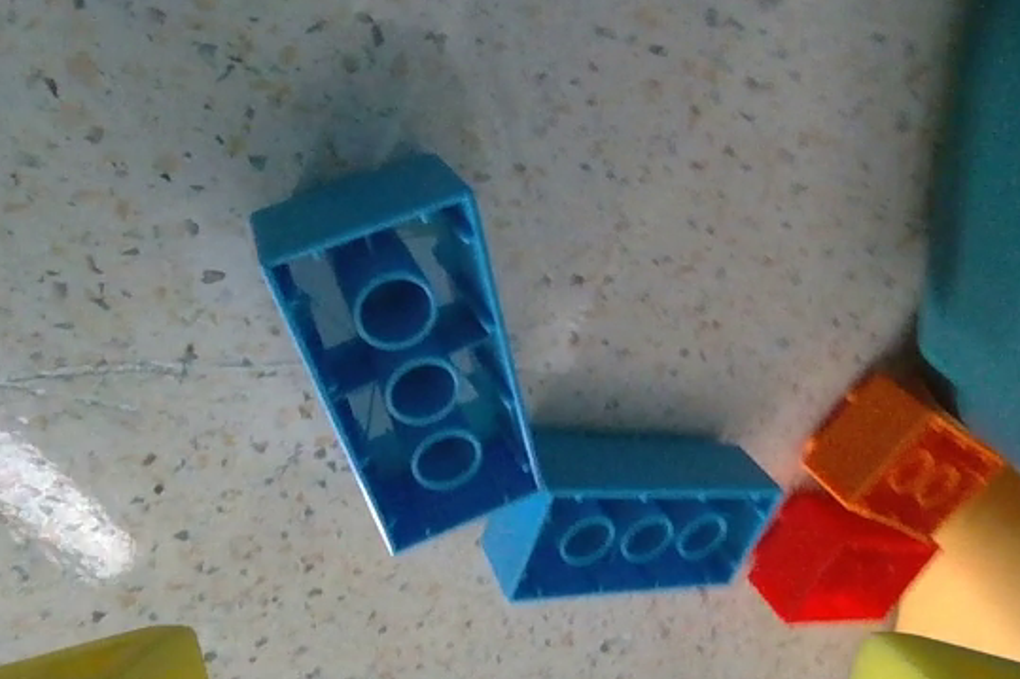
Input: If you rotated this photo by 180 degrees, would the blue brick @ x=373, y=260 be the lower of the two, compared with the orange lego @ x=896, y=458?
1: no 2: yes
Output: 2: yes
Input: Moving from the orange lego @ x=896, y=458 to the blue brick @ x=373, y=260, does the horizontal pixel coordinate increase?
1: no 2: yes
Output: 1: no
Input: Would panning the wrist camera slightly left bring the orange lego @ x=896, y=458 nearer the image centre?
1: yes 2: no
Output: 2: no
